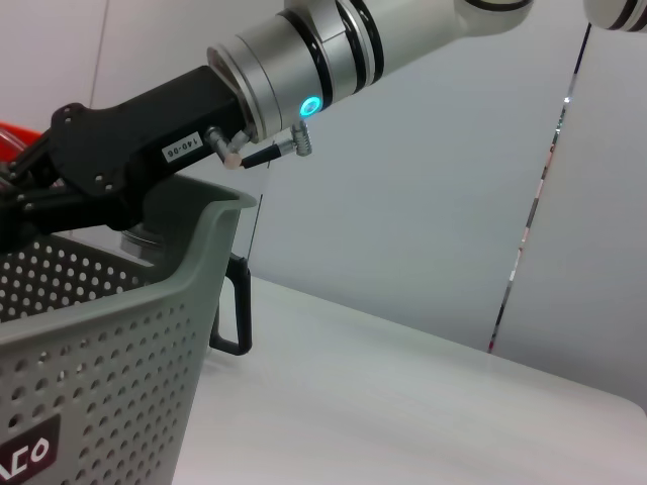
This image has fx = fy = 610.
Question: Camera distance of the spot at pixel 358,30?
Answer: About 32.8 centimeters.

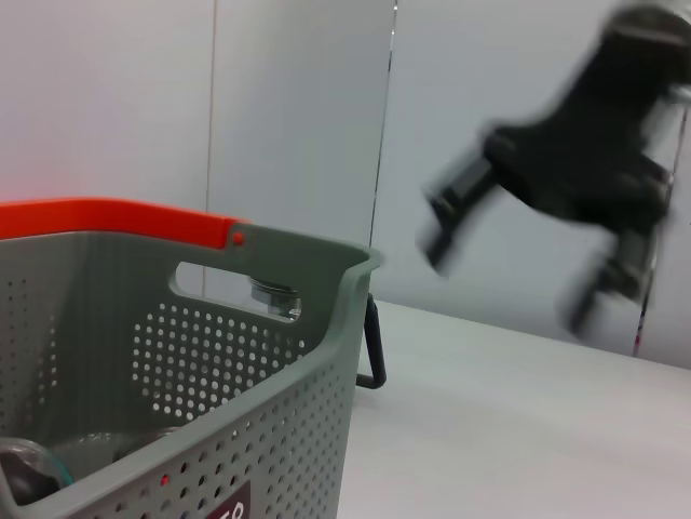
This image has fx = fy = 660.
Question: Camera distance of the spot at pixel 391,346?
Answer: About 80.9 centimeters.

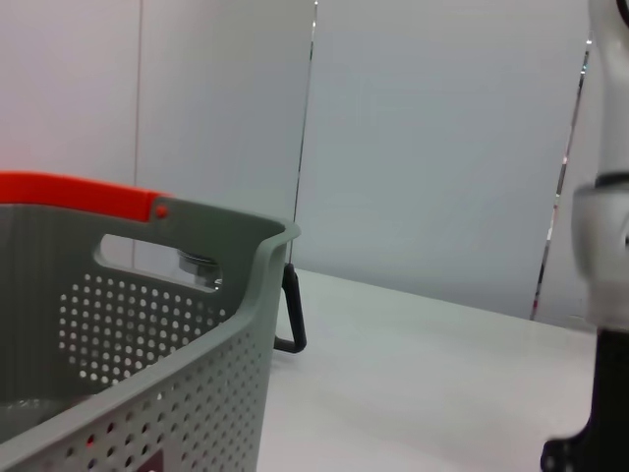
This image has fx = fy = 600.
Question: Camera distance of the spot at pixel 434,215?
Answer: About 92.6 centimeters.

